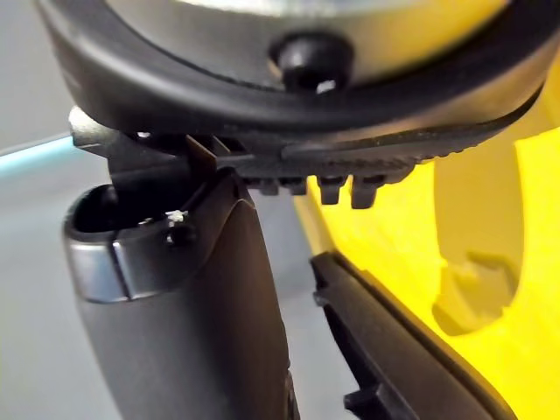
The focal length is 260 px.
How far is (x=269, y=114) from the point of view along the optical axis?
0.055m

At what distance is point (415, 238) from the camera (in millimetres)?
150

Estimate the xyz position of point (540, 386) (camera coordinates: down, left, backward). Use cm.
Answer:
(7.4, -10.9, -10.9)

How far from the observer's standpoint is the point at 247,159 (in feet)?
0.251

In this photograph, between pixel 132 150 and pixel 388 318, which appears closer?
pixel 132 150

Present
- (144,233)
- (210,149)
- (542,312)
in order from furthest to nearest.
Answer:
(542,312)
(210,149)
(144,233)

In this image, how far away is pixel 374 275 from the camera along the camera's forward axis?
0.168 metres

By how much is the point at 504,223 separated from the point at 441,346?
57 millimetres

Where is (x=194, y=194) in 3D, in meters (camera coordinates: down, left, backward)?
(-0.004, 0.021, -0.062)

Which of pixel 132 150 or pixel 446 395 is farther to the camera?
pixel 446 395

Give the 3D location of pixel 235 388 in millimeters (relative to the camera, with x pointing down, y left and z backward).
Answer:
(42, 12, -64)

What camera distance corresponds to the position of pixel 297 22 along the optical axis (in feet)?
0.149

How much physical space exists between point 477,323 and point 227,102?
15.3cm

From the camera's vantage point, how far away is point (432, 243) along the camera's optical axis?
5.61 inches

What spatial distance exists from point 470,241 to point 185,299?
129 mm

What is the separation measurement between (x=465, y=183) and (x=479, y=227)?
21 millimetres

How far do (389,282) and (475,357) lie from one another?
2.08 inches

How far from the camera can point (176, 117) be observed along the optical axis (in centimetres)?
5.6

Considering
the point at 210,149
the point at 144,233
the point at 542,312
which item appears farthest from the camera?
the point at 542,312

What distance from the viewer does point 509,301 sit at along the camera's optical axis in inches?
4.56

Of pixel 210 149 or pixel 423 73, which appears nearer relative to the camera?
pixel 423 73

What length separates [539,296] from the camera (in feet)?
0.354

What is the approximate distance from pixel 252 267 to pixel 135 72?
0.052 metres
